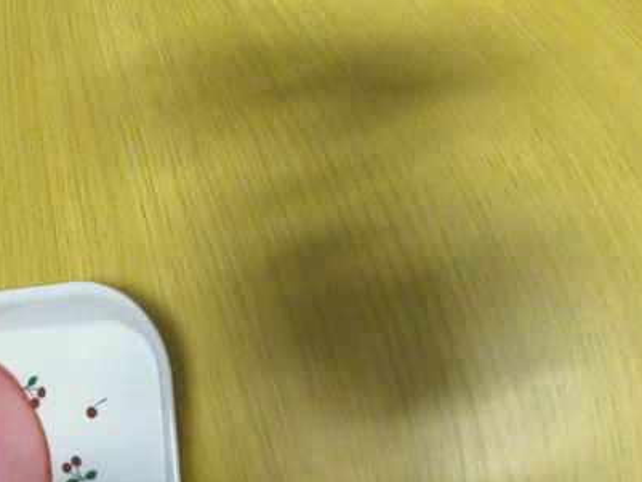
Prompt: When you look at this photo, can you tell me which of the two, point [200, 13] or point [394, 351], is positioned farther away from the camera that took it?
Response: point [200, 13]

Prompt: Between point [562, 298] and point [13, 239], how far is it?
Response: 7.6 inches

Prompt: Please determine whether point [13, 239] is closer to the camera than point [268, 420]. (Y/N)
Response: N

